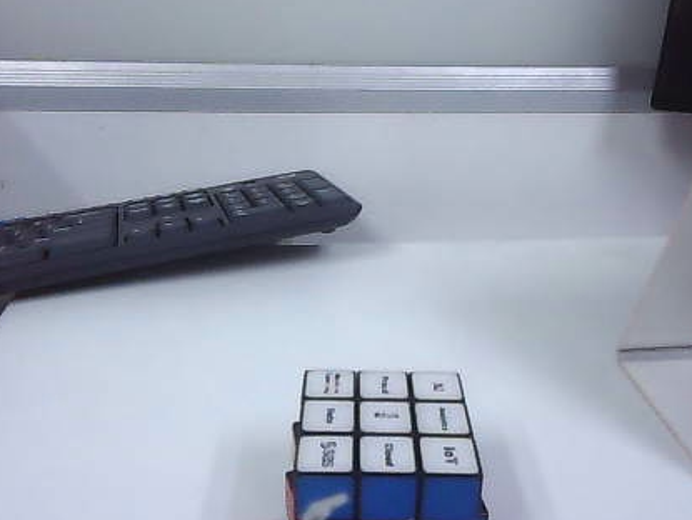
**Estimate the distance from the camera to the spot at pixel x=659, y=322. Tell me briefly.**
The depth is 34.9 centimetres.

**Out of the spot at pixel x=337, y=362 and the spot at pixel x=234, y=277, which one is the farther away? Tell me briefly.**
The spot at pixel x=234, y=277 is more distant.

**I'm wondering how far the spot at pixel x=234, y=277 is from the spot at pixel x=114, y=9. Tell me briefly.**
Somewhere around 23.4 centimetres.

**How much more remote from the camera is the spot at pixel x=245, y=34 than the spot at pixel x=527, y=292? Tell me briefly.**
My estimate is 11.1 centimetres.

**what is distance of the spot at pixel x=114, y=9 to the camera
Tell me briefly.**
Looks like 56.0 centimetres.

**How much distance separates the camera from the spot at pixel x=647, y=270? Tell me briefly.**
49.6 centimetres, roughly.

